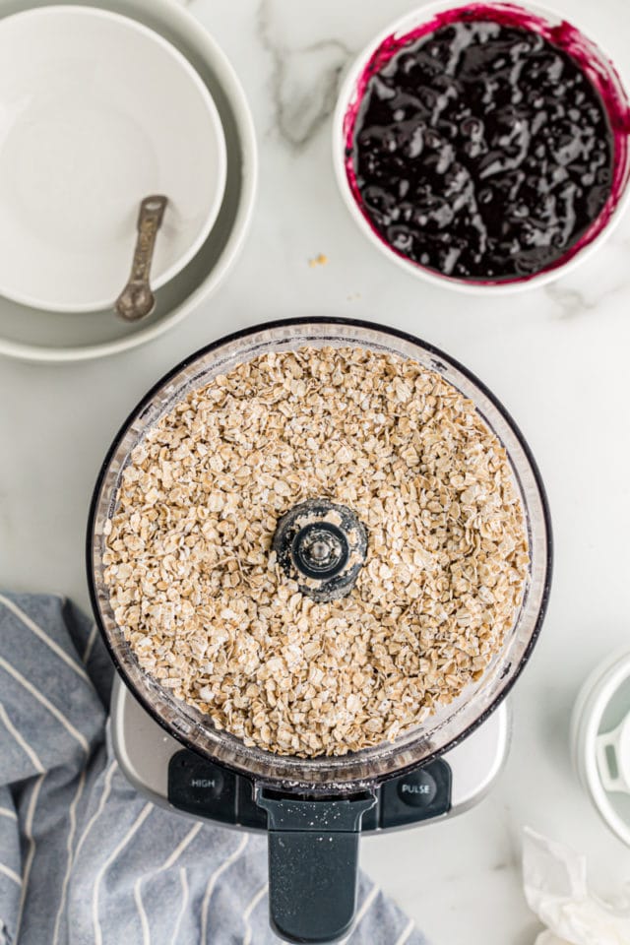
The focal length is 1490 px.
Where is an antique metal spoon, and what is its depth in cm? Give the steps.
Pixel: (142, 262)
Opposite edges: (131, 321), (156, 194)
Span in the image = √((156 - 131)² + (321 - 194)²) = 129 px
Actual span ≈ 6.3 cm
Depth = focal length · actual span / span in the image = 1490 · 6.3 / 129 = 72.8 cm
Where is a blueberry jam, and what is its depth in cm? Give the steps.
Pixel: (480, 151)
Opposite edges: (364, 88), (598, 214)
Span in the image = √((598 - 364)² + (214 - 88)²) = 266 px
Actual span ≈ 13.0 cm
Depth = focal length · actual span / span in the image = 1490 · 13.0 / 266 = 72.8 cm
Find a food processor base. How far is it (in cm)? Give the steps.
Pixel: (235, 792)
Opposite edges: (120, 766), (492, 784)
Span in the image = √((492 - 120)² + (784 - 766)²) = 372 px
Actual span ≈ 18.1 cm
Depth = focal length · actual span / span in the image = 1490 · 18.1 / 372 = 72.5 cm
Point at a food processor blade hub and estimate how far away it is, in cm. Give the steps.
Pixel: (321, 547)
Opposite edges: (305, 501), (338, 598)
Span in the image = √((338 - 305)² + (598 - 501)²) = 102 px
Actual span ≈ 4.4 cm
Depth = focal length · actual span / span in the image = 1490 · 4.4 / 102 = 64.3 cm
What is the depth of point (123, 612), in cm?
66.4
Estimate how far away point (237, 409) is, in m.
0.670
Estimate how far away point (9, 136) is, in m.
0.748
